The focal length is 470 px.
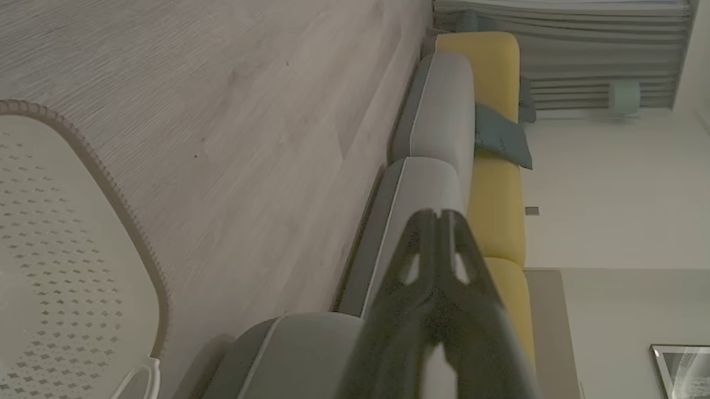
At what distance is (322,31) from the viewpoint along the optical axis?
55.68 inches

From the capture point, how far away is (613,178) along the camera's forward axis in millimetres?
3219

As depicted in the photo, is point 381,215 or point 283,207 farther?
point 381,215

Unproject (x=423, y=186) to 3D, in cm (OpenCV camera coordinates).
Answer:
(27.5, -5.1, 188.4)

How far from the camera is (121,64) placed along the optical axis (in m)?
0.696

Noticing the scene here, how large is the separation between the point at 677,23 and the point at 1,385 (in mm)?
4447

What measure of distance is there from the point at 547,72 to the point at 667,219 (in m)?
1.733

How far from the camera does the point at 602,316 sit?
104.54 inches

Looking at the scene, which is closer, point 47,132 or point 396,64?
point 47,132

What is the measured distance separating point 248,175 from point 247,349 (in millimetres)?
357

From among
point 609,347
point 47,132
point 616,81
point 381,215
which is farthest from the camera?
point 616,81

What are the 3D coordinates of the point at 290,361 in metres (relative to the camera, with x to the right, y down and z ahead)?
(-0.100, 0.260, 0.804)

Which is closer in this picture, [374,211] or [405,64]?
[374,211]

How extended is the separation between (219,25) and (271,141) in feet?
0.968

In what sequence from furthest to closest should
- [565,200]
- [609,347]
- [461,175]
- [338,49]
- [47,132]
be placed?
1. [565,200]
2. [609,347]
3. [461,175]
4. [338,49]
5. [47,132]

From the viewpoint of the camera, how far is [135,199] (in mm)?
728

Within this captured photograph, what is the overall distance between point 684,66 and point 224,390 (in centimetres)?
435.5

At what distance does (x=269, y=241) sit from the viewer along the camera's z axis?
1128 millimetres

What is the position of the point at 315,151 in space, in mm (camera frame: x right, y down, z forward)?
(-111, -140, 1384)

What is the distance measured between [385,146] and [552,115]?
2.564 metres

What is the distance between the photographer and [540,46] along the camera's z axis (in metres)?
3.774

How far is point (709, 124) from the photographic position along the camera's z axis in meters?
3.550

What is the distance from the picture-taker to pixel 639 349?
2453 millimetres
